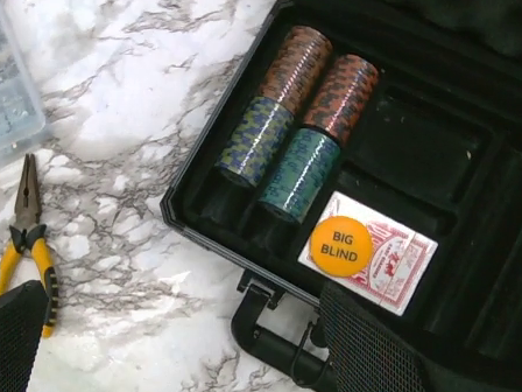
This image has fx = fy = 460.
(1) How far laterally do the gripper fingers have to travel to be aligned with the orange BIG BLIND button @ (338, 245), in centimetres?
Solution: Looks like 11.3 cm right.
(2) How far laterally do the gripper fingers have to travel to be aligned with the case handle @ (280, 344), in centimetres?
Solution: Looks like 6.8 cm right.
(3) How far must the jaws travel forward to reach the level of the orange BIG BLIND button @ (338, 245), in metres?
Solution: About 0.142 m, forward only.
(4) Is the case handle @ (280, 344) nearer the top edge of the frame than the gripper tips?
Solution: No.
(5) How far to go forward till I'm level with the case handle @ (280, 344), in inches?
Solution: About 3.3 in.
